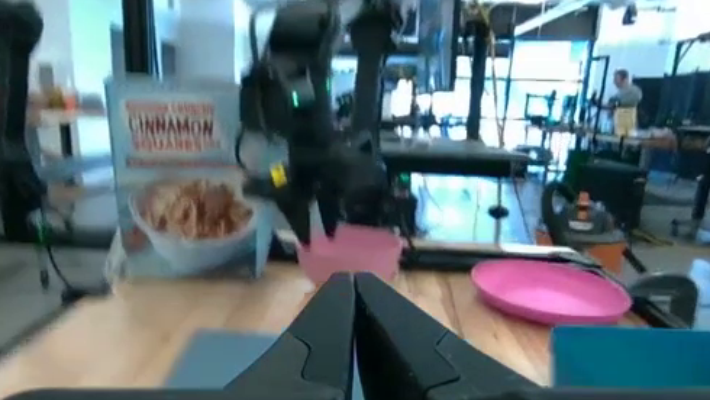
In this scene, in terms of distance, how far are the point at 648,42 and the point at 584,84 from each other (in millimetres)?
724

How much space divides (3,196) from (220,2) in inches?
166.33

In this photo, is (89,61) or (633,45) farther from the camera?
(633,45)

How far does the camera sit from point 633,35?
4966 millimetres

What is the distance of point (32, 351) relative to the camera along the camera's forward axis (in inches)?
17.67

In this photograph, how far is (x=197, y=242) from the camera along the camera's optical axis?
64.8 centimetres

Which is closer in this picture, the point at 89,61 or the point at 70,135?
the point at 70,135

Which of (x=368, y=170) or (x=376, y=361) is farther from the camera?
(x=368, y=170)

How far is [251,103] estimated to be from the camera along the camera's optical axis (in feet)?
1.53

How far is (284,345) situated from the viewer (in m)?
0.07

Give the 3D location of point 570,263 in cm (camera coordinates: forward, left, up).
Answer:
(79.7, -34.8, -10.3)

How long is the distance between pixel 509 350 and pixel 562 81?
197.84 inches

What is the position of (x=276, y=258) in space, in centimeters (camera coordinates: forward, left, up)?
(76.2, 13.1, -9.6)

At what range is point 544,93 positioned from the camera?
4.98 metres

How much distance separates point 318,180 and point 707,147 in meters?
4.63

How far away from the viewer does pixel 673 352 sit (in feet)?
1.48

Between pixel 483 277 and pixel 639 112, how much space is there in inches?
194.21

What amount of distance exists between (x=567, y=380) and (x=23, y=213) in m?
0.84

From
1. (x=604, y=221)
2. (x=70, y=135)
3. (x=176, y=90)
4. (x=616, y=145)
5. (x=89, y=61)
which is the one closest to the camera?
(x=176, y=90)

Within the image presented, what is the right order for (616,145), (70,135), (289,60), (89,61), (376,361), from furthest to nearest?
1. (616,145)
2. (89,61)
3. (70,135)
4. (289,60)
5. (376,361)

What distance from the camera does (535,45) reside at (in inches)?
193.53

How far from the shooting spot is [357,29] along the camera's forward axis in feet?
2.36

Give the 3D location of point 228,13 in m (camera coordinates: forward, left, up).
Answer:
(4.482, 1.236, 1.805)
